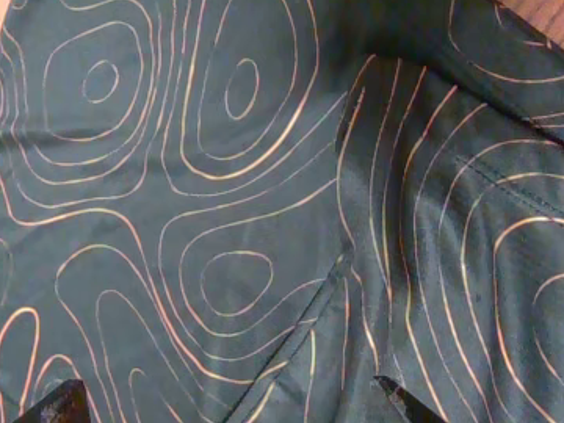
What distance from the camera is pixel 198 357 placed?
0.248 metres

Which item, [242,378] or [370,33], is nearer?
[370,33]

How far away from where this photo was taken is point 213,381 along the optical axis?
0.243m

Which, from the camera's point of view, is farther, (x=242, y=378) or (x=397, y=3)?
(x=242, y=378)

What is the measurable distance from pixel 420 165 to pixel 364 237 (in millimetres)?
34

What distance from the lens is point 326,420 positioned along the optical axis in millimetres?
212

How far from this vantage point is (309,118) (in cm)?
20.4

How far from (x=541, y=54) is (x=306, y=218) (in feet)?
0.314

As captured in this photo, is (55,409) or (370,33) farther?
(370,33)

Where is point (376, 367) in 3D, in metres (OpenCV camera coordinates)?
(0.036, 0.060, 0.198)

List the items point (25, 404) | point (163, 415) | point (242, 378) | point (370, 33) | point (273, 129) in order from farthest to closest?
point (25, 404) → point (163, 415) → point (242, 378) → point (273, 129) → point (370, 33)

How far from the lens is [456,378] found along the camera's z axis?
18.2 centimetres

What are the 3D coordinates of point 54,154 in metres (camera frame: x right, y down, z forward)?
(-0.137, -0.035, 0.294)

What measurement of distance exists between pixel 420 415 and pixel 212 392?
185 mm

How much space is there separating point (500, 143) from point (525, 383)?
77 mm

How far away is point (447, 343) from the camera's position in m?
0.183

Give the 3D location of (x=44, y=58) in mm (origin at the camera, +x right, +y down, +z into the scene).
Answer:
(-141, -91, 290)

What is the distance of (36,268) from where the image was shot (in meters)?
0.317

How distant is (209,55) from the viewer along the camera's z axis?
0.226m

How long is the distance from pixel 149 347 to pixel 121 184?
0.089 m

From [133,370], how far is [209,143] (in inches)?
5.39

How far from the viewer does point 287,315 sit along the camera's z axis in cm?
21.8

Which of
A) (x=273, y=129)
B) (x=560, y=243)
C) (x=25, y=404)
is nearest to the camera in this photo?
(x=560, y=243)
